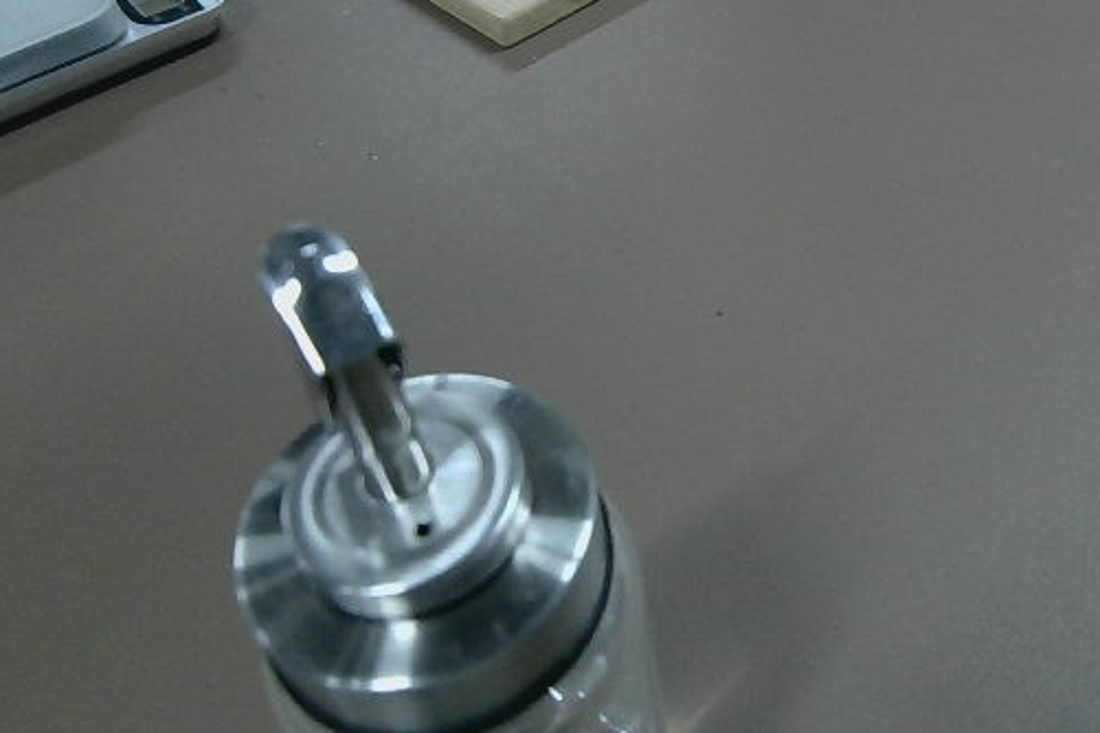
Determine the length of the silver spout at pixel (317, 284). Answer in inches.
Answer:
Maybe 1.5 inches.
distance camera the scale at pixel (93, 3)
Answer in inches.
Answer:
It's roughly 19.5 inches from the lens.
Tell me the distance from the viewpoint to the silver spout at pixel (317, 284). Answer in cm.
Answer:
The camera is 11.8 centimetres from the silver spout at pixel (317, 284).
